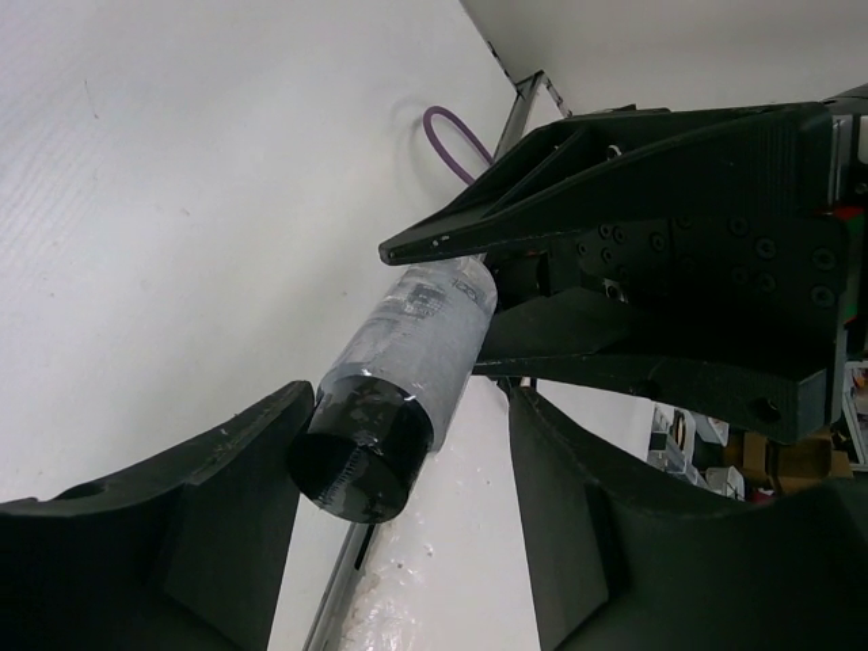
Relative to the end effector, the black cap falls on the left.
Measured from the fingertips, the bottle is 2.3 cm away.
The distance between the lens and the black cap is 11.8 cm.
